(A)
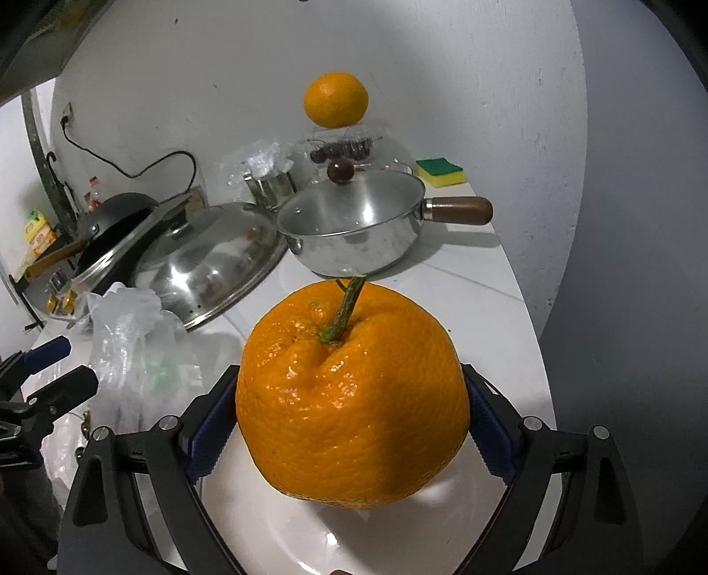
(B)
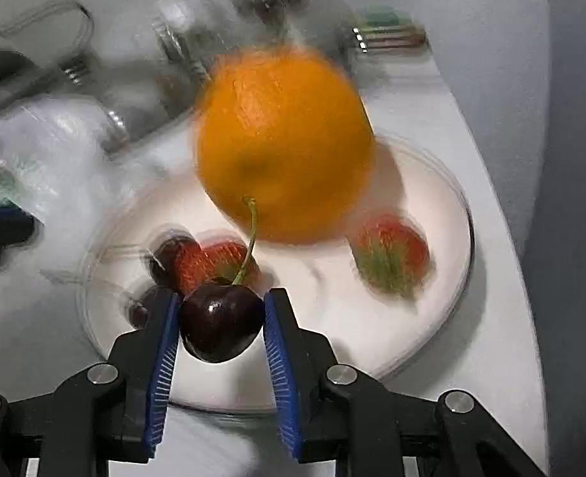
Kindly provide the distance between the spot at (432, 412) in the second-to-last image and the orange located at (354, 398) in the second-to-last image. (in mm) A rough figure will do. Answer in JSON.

{"estimate_mm": 25}

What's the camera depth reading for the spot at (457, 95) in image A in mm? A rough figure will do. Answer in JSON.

{"estimate_mm": 376}

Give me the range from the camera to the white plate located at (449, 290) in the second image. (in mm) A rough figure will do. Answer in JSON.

{"estimate_mm": 140}

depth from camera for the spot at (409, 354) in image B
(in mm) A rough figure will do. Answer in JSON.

{"estimate_mm": 118}

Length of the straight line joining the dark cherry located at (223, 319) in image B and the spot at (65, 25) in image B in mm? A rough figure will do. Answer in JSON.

{"estimate_mm": 824}

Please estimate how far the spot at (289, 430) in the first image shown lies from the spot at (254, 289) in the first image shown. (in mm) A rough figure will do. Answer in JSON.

{"estimate_mm": 264}

